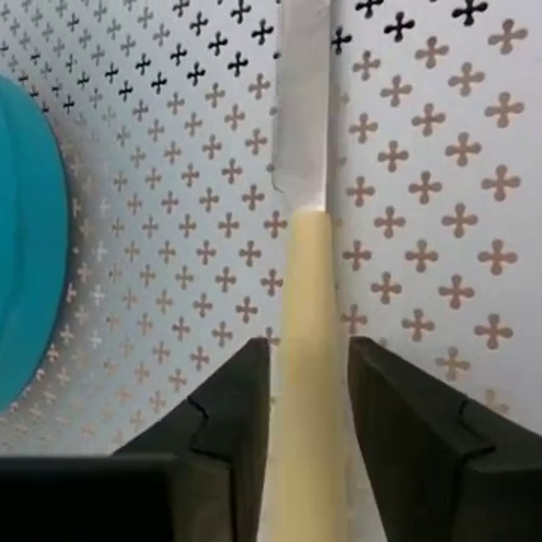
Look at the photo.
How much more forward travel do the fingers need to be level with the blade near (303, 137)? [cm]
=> 3.6
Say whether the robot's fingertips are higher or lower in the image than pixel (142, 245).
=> lower
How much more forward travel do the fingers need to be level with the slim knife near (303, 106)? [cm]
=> 4.0
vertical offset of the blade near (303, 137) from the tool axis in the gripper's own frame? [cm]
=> 4.4 up
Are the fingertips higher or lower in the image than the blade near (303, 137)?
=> lower
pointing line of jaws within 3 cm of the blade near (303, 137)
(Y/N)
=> N
